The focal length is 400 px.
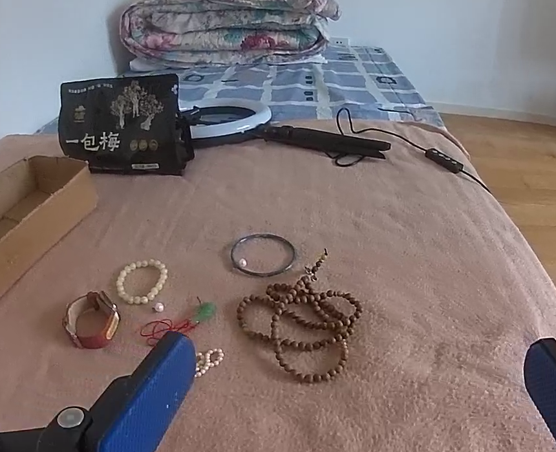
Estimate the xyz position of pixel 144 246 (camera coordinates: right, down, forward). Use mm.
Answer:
(-159, 24, 452)

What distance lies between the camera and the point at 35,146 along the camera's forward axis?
72.1 cm

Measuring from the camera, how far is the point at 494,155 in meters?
1.386

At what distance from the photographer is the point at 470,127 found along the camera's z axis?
5.331ft

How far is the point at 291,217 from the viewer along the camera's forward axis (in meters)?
0.488

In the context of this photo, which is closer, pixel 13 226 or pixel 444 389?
pixel 444 389

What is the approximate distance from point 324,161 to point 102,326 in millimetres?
412

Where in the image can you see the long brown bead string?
(303, 331)

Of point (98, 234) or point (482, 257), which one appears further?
point (98, 234)

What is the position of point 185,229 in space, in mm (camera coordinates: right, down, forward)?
(-112, 5, 475)

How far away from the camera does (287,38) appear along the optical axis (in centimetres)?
122.3

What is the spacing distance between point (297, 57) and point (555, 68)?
4.452 ft

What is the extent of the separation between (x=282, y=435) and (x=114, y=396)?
0.215 metres

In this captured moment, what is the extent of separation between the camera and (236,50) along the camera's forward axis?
1.246 m

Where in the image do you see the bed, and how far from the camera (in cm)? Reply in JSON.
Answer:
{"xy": [386, 449], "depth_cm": 24.3}

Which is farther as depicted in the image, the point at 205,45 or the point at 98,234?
the point at 205,45

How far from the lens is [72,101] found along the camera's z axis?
0.584 meters

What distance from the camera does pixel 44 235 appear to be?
1.419 ft

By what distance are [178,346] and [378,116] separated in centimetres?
79.6
